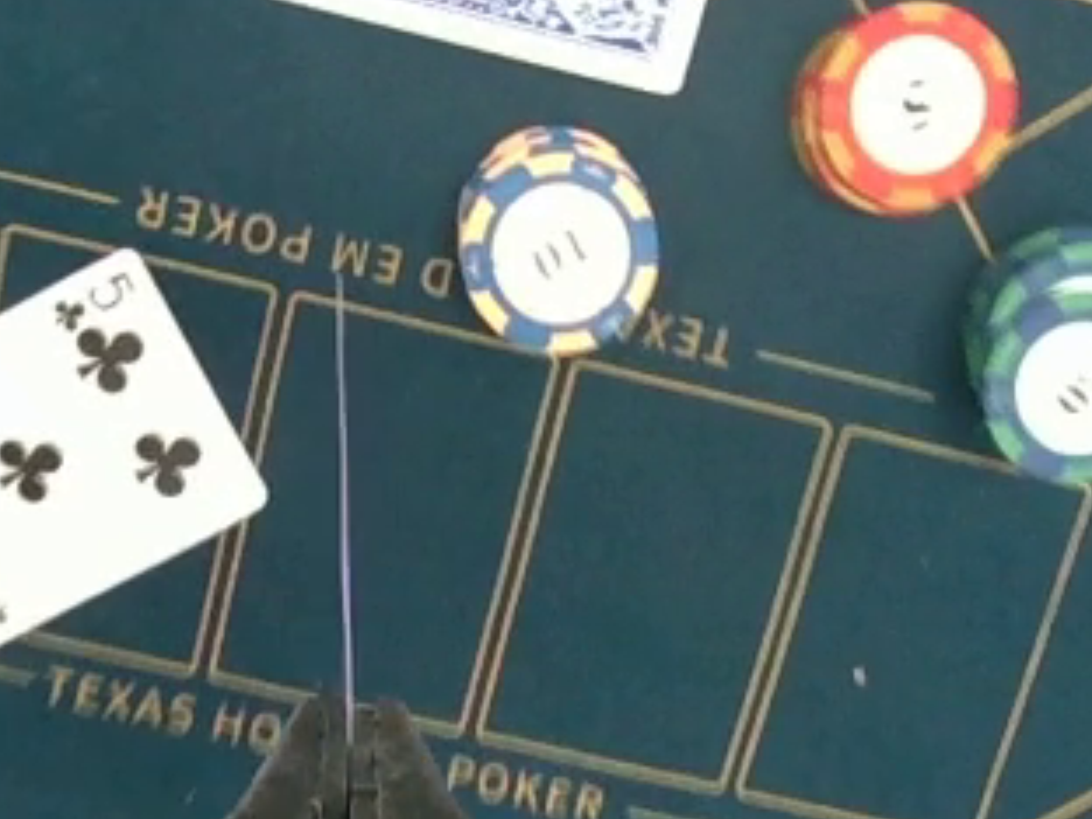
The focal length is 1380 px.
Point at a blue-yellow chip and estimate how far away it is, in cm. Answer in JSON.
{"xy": [558, 236], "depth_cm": 27.8}
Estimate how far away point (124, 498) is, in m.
0.31
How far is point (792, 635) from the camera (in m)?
0.31
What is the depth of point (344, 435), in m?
0.30
